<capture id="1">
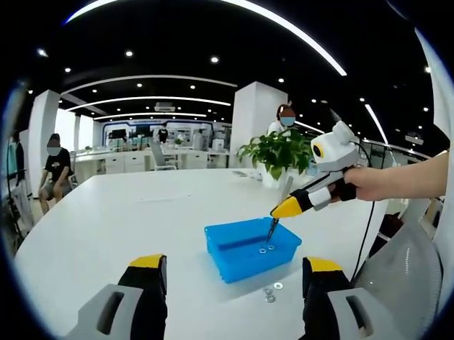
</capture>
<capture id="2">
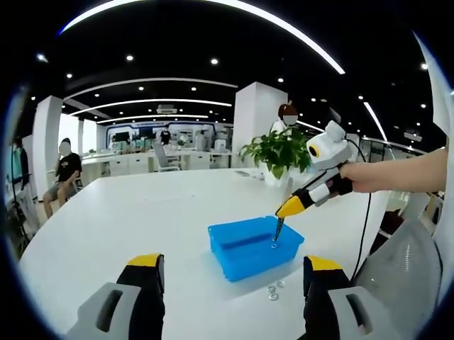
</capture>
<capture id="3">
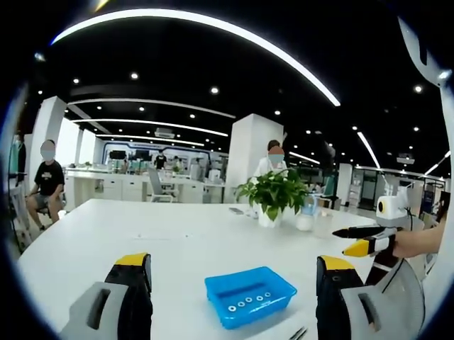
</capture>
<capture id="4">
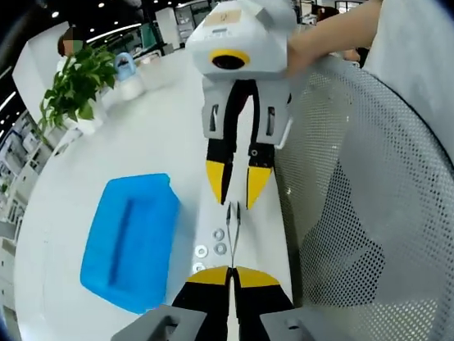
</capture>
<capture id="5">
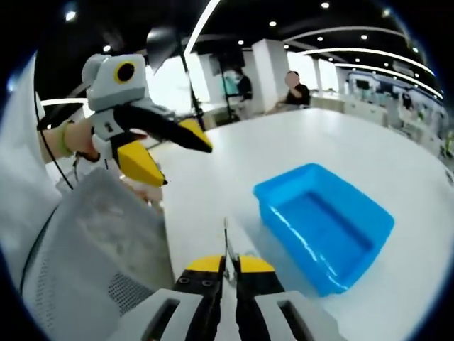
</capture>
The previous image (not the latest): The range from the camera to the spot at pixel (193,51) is 0.09 metres.
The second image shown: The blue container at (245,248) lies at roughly 0.31 metres from the camera.
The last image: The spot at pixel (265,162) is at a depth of 0.36 metres.
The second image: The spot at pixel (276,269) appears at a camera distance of 0.25 metres.
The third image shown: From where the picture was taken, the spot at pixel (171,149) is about 4.69 metres away.
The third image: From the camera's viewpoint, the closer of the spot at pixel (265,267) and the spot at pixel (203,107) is the spot at pixel (265,267).
